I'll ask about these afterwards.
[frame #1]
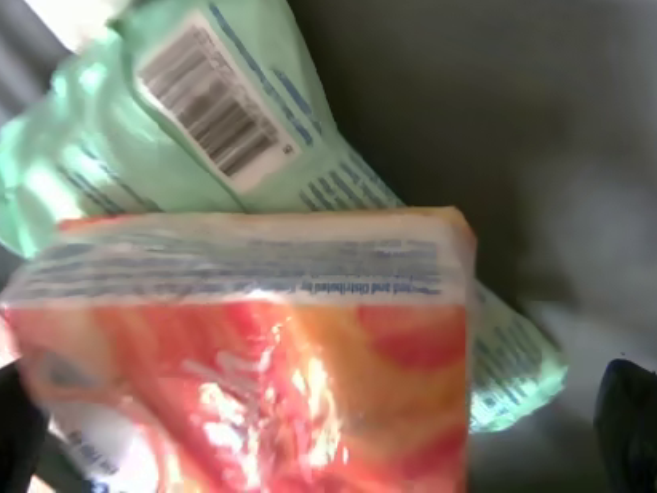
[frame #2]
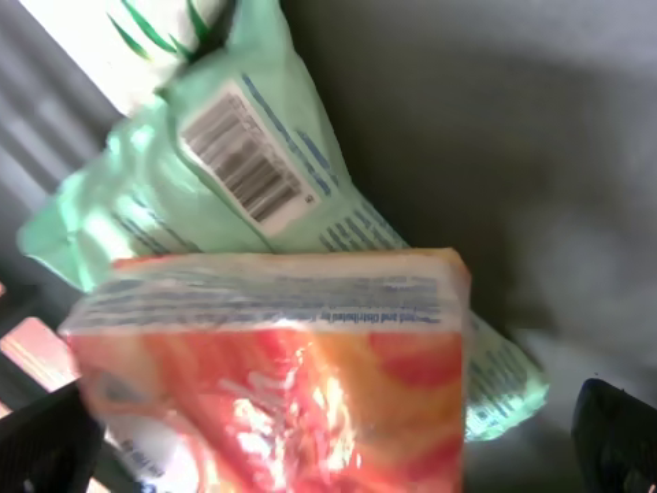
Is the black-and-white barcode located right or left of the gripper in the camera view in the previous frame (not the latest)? left
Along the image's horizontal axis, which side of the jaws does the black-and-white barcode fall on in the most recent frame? left
